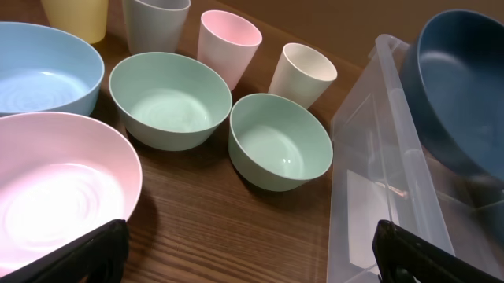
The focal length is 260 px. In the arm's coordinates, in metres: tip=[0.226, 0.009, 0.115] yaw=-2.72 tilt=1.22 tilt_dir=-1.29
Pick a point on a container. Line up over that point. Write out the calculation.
Container: pixel (394, 185)
Going straight down, the gripper lands: below the picture
Gap right in the picture ≈ 0.112 m
Gap up in the picture ≈ 0.057 m
Picture right, in the arm's axes = (cos(yaw), sin(yaw)) = (cos(-2.72), sin(-2.72)) = (-0.912, -0.409)
Picture up, in the arm's axes = (-sin(yaw), cos(yaw)) = (0.409, -0.912)
Move = gap right × picture right + gap up × picture up = 0.112 × (-0.912, -0.409) + 0.057 × (0.409, -0.912) = (-0.079, -0.098) m
New position = tip + move = (0.226, 0.009) + (-0.079, -0.098) = (0.147, -0.089) m
Length of the move = √((-0.079)² + (-0.098)²) = 0.126 m
Lined up to begin with (within 0.02 m)? 0.126 ≥ 0.02, so no
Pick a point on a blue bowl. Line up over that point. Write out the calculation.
Blue bowl: pixel (51, 64)
Going straight down, the gripper lands: below the picture
Gap right in the picture ≈ -0.182 m
Gap up in the picture ≈ 0.202 m
Picture right, in the arm's axes = (cos(yaw), sin(yaw)) = (cos(-2.72), sin(-2.72)) = (-0.912, -0.409)
Picture up, in the arm's axes = (-sin(yaw), cos(yaw)) = (0.409, -0.912)
Move = gap right × picture right + gap up × picture up = -0.182 × (-0.912, -0.409) + 0.202 × (0.409, -0.912) = (0.249, -0.110) m
New position = tip + move = (0.226, 0.009) + (0.249, -0.110) = (0.475, -0.101) m
Length of the move = √(0.249² + (-0.110)²) = 0.272 m
Lined up to begin with (within 0.02 m)? 0.272 ≥ 0.02, so no
